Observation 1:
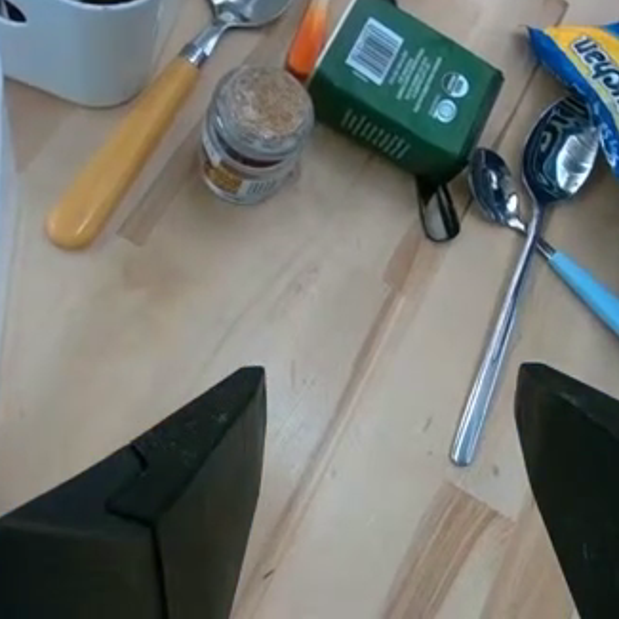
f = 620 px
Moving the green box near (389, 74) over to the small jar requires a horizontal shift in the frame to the left.
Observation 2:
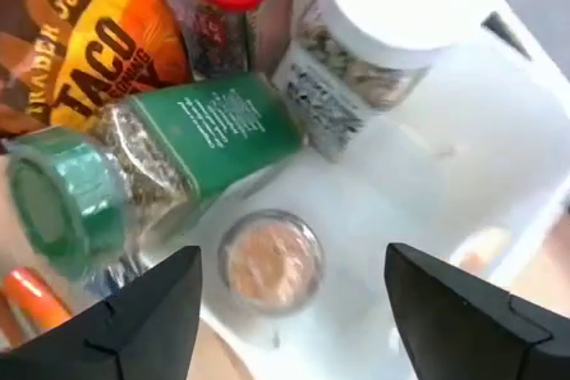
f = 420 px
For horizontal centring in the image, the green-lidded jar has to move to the right.
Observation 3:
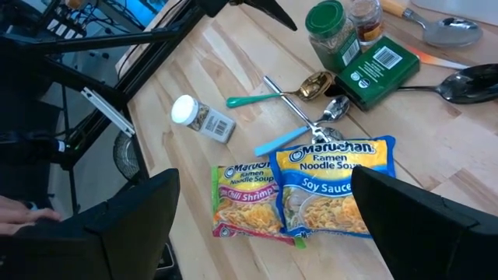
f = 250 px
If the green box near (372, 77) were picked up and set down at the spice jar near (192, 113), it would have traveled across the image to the left.
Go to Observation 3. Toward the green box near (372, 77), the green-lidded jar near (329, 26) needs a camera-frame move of 6.3 cm to the right, 4.9 cm down and 3.2 cm forward.
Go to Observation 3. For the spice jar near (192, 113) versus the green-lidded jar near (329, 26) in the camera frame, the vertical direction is down.
